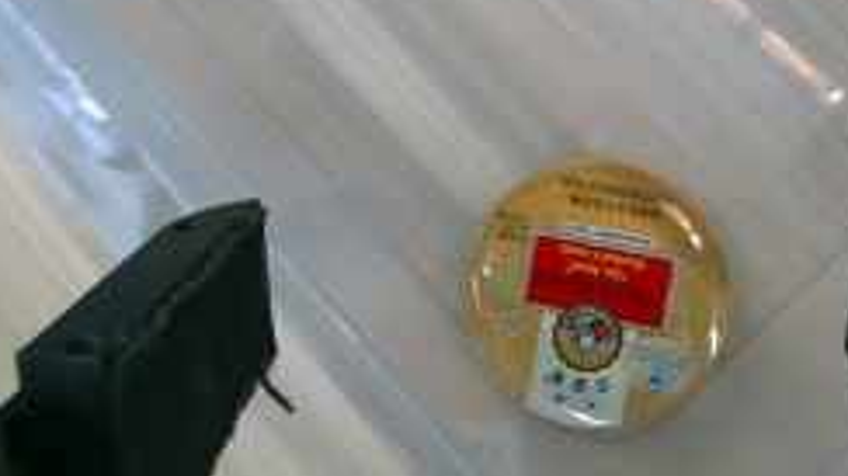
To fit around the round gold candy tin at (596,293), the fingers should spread 6.6 cm.
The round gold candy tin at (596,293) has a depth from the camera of 19.5 cm.
